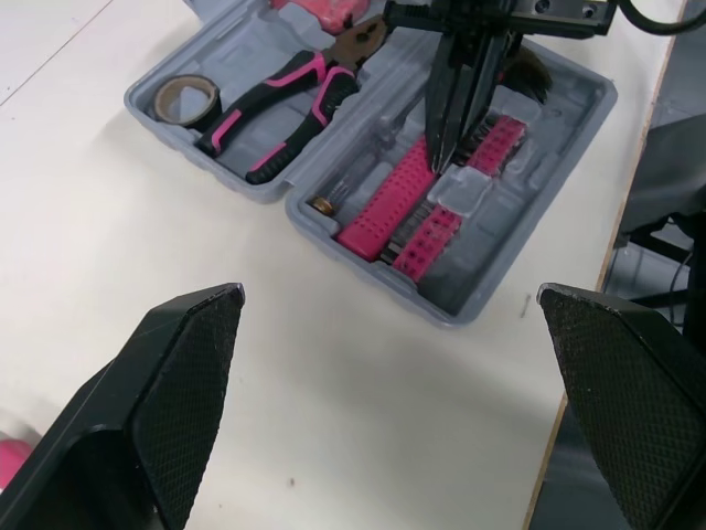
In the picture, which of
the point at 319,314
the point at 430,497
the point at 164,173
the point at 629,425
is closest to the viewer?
the point at 629,425

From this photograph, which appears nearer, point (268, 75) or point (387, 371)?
point (387, 371)

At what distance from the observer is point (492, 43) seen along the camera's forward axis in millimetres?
223

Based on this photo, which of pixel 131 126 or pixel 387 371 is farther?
pixel 131 126

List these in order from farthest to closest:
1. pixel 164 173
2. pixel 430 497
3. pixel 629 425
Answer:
pixel 164 173 > pixel 430 497 > pixel 629 425

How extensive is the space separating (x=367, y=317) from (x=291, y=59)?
0.178 m

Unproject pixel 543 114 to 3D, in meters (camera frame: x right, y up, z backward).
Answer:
(0.119, 0.094, -0.272)

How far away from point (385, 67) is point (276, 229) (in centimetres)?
12.9

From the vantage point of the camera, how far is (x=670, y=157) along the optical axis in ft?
1.240

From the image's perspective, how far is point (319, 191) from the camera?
9.71 inches

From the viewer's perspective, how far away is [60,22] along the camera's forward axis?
31.9cm

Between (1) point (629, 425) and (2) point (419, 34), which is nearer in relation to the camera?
(1) point (629, 425)

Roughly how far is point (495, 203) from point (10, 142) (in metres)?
0.306

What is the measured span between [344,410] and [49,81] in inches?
11.67

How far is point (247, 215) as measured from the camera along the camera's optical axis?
254 millimetres

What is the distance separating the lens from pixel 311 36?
11.60 inches

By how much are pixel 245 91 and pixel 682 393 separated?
0.917ft

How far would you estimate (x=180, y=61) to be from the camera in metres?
0.282

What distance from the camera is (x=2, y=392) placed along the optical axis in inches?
8.48

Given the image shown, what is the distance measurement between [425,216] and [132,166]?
0.182 meters

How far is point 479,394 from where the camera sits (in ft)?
0.713

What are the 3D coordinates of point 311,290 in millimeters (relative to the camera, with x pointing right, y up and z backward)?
(-24, -15, -237)

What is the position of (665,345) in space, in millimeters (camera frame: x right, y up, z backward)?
(49, -13, -68)
